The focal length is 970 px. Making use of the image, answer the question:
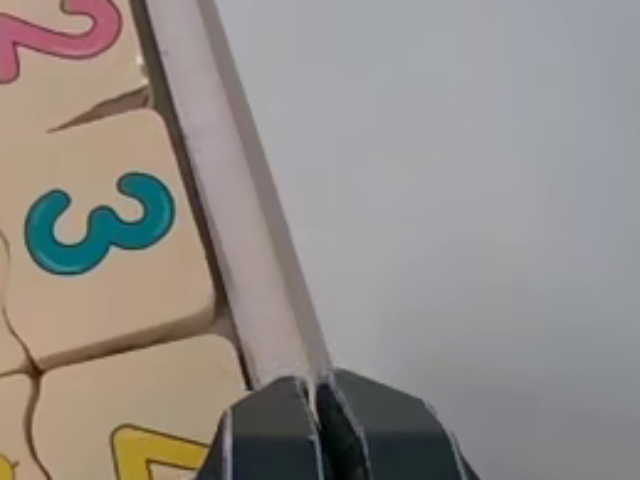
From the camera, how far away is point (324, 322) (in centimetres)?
12.8

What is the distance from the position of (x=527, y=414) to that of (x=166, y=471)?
45 millimetres

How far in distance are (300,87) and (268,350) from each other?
4.3 centimetres

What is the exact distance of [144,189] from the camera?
13.7cm

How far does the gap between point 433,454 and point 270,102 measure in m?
0.080

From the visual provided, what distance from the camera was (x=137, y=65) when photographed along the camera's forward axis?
149 mm

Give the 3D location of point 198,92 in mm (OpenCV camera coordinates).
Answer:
(-18, -22, 147)

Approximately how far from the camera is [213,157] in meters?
0.141

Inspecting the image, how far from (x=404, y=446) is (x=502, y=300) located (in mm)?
55

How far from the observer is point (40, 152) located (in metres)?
0.140

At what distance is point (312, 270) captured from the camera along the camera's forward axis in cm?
13.2

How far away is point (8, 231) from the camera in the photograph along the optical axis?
133mm

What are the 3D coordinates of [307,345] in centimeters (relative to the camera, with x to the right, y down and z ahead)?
(-0.2, 1.4, 12.6)

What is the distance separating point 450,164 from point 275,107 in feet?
0.088

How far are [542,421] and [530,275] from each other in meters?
0.020

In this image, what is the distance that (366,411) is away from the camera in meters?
0.087

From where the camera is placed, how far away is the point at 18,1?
156mm

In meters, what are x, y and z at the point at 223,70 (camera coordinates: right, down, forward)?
(-0.015, -0.025, 0.150)
